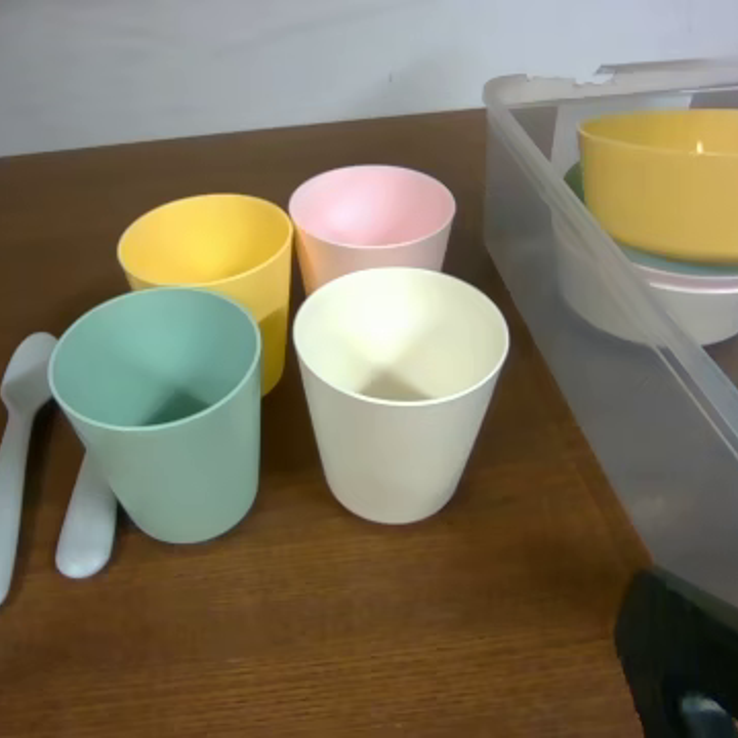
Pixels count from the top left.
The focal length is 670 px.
Prompt: In an unaltered print of this photo, which half, right or left, should you tell a friend to check for the part of the container near (712, 423)?
Response: right

Prompt: Does the part of the container near (712, 423) lie within pixel columns width / 2 to width?
Response: yes

